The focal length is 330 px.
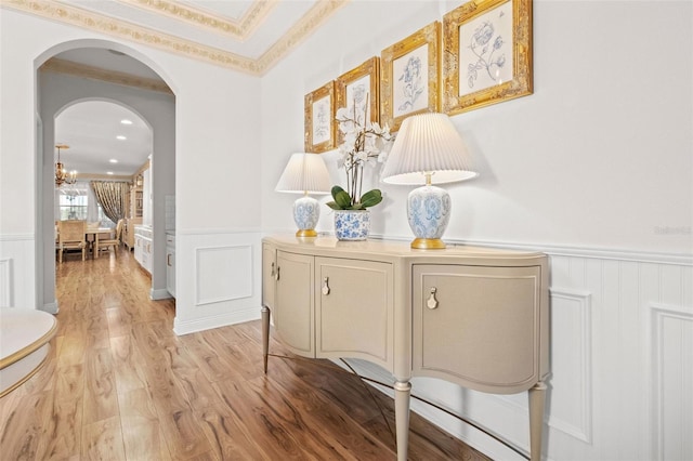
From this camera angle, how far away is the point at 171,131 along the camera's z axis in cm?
409

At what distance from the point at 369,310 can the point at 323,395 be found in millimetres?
893

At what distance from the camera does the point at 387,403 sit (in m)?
1.79

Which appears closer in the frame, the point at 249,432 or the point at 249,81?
the point at 249,432

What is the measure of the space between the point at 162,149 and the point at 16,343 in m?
4.02

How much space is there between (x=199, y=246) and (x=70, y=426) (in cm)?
160

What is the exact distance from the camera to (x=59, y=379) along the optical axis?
2.00 m

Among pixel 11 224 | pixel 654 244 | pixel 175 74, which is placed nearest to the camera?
pixel 654 244

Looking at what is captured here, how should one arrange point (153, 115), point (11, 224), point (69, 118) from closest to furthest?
point (11, 224), point (153, 115), point (69, 118)

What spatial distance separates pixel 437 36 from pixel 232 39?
202 cm

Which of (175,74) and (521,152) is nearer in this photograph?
(521,152)

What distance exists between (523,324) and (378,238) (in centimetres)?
96

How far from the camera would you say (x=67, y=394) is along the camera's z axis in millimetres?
1831

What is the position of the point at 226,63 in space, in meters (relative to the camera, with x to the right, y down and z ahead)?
(-1.10, -1.54, 3.06)

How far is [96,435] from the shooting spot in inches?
58.7

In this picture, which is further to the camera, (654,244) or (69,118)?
(69,118)

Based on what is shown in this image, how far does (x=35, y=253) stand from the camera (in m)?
2.28

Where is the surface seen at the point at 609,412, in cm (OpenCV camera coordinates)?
(87, 60, 110)

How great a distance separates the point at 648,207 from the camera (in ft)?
3.30

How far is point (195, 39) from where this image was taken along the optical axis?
9.29 feet

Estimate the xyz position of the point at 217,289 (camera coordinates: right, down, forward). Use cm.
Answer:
(-118, 54, 305)

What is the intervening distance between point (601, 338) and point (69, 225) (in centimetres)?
949

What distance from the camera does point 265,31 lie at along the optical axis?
2.69m
